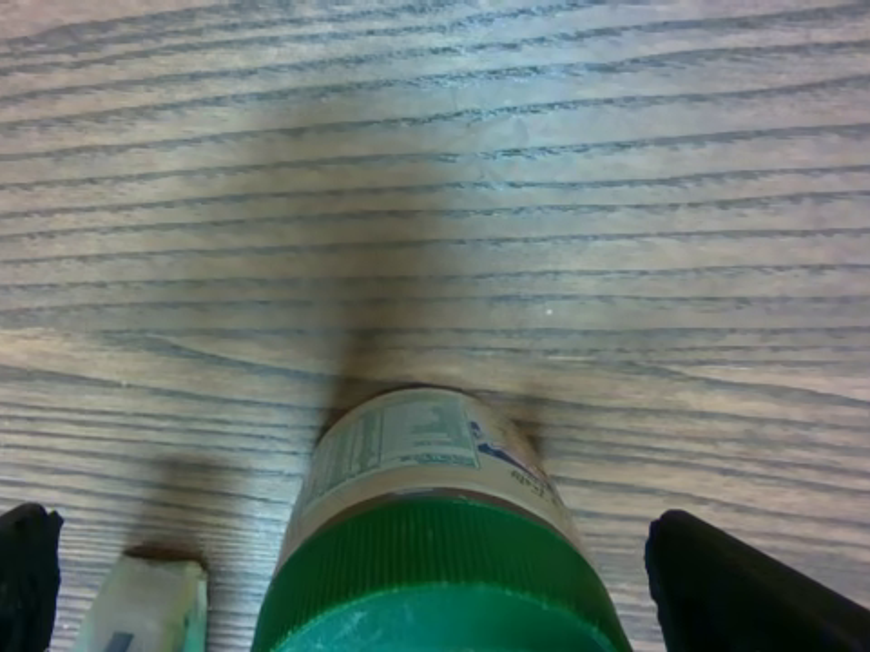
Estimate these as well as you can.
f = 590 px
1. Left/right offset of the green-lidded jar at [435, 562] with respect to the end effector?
right: 1.0 cm
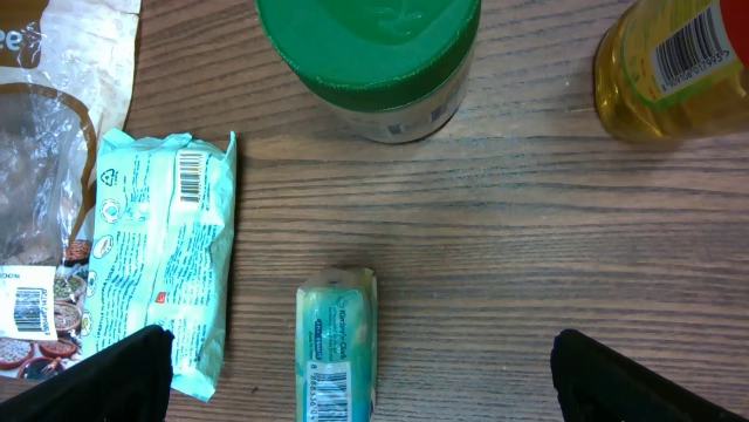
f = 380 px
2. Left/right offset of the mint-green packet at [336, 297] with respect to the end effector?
left: 1.3 cm
